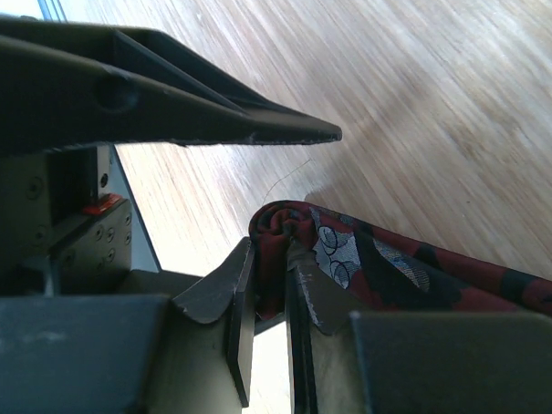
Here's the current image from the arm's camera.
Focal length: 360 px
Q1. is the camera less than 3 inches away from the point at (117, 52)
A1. No.

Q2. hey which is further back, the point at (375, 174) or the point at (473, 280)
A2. The point at (375, 174).

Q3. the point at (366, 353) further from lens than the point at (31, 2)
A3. No.

